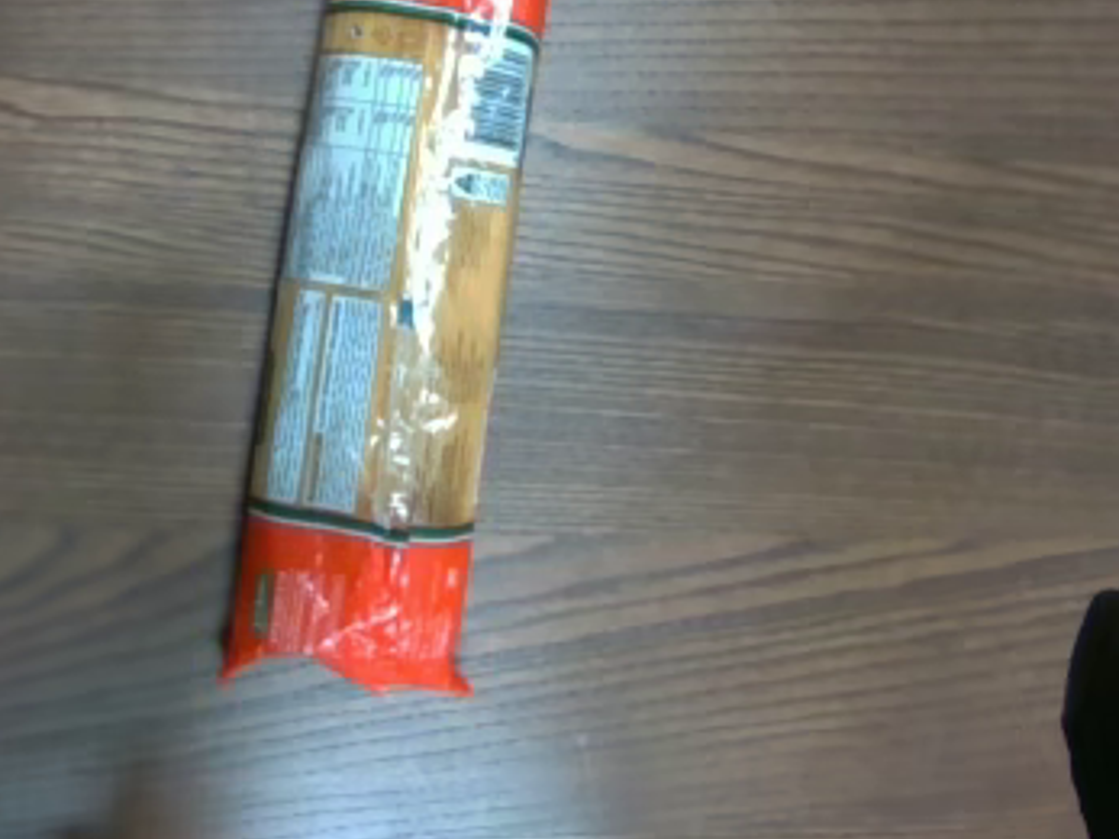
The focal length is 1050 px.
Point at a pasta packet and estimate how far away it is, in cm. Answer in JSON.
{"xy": [353, 582], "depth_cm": 36.0}
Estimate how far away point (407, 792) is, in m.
0.40
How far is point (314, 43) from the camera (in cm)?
39.3
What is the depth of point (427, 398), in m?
0.37
